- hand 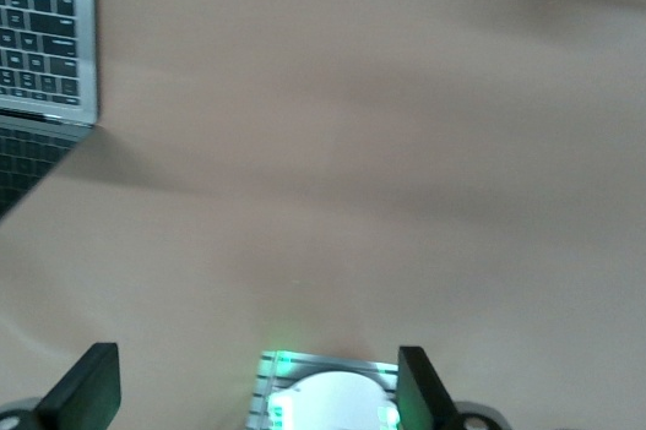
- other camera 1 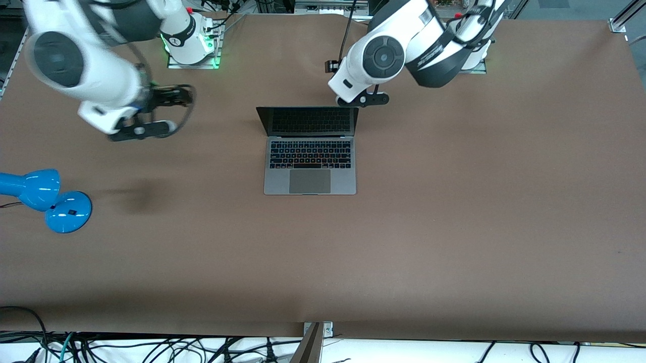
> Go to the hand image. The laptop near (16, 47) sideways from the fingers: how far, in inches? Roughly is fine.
Left: 9 in.
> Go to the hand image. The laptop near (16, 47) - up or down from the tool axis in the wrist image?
Up.
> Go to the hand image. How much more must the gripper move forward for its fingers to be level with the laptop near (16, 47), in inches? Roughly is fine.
11 in.
